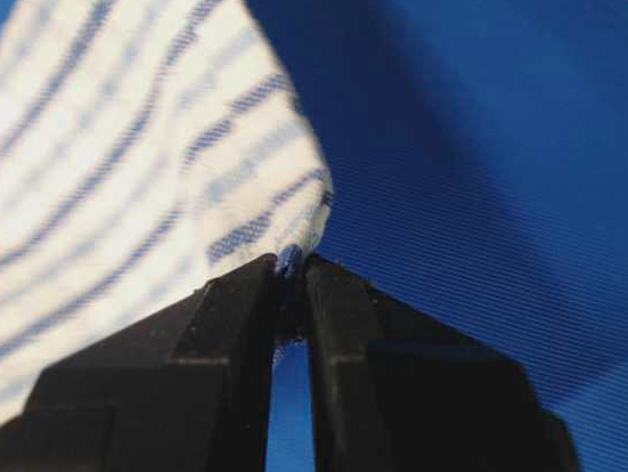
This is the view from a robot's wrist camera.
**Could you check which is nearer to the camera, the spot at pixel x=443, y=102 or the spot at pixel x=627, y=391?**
spot at pixel x=627, y=391

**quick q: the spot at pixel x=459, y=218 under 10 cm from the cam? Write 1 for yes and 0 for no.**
0

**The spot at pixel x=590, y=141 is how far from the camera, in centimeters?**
23.8

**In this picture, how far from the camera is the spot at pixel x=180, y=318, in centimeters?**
10.2

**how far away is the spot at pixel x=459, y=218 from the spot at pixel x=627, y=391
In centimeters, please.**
7.0

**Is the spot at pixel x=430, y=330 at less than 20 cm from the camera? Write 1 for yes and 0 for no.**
1

